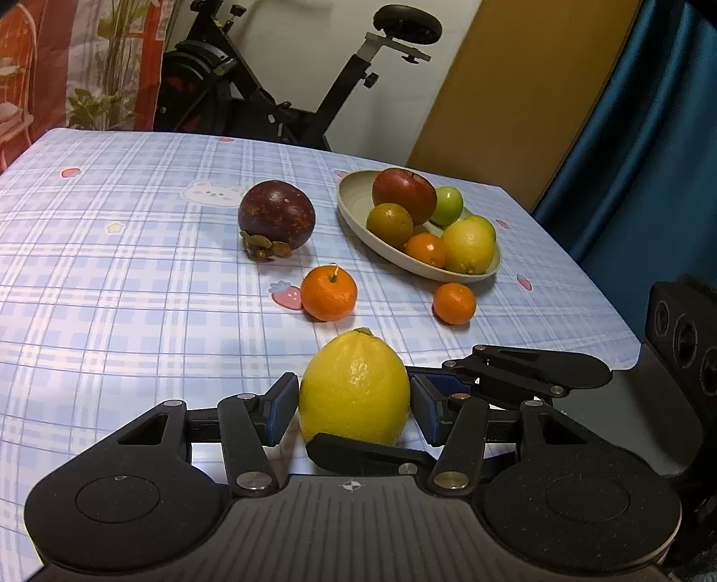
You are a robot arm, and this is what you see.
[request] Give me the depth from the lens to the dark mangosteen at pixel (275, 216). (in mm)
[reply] I'd estimate 225 millimetres.
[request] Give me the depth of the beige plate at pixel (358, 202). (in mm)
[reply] I'd estimate 357 millimetres.
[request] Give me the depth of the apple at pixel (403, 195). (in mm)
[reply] I'd estimate 310 millimetres.
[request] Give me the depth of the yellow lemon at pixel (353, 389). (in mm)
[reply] I'd estimate 131 millimetres.
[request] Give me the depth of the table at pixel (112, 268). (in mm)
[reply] I'd estimate 200 millimetres.
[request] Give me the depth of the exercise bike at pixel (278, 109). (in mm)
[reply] I'd estimate 771 millimetres.
